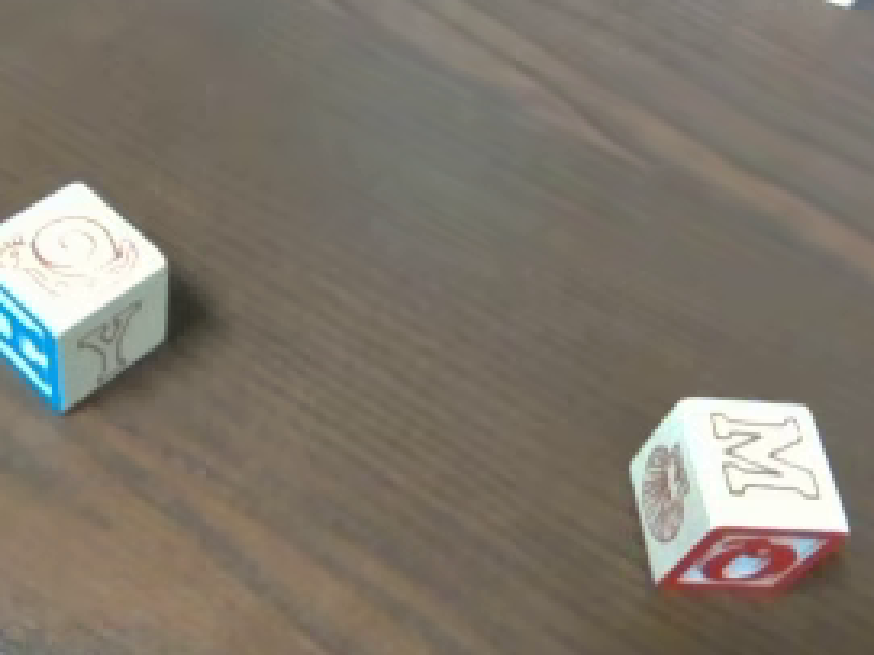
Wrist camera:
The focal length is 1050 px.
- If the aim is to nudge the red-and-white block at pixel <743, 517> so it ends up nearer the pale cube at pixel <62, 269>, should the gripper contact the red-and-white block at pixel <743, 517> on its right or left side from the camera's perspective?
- right
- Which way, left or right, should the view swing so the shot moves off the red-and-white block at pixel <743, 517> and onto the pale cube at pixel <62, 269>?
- left
